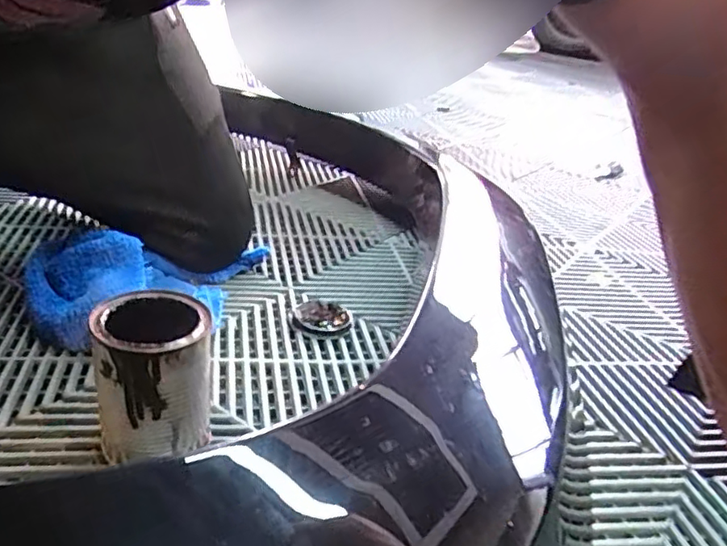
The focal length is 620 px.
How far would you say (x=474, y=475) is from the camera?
53.5 cm

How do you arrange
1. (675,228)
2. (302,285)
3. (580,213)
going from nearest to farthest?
(675,228), (302,285), (580,213)

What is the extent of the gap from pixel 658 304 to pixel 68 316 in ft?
2.09

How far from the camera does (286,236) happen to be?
79.4cm

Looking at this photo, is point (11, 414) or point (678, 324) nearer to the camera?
point (11, 414)

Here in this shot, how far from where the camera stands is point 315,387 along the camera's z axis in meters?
0.51

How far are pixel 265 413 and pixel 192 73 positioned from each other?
12.67 inches

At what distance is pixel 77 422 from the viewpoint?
1.428ft

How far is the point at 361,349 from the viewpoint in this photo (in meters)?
0.57

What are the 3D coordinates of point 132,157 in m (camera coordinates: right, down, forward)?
(-0.202, -0.100, 0.538)

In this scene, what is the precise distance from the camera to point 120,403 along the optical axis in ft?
1.22

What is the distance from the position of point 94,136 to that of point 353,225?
15.32 inches

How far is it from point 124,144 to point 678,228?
1.490ft

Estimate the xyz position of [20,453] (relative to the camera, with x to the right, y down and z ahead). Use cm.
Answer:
(-23.6, 12.4, 40.3)

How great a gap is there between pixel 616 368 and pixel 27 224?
673 millimetres

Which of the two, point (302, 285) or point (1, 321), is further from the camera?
point (302, 285)

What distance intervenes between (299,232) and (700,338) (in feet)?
2.10

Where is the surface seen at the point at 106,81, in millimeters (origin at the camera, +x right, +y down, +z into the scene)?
(-215, -158, 515)

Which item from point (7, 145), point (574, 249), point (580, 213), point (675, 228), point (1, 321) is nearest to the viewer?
point (675, 228)

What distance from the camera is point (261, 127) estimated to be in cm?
100.0

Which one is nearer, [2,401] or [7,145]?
[2,401]

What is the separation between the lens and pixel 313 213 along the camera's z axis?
0.87 m

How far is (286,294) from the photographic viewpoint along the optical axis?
2.145 feet
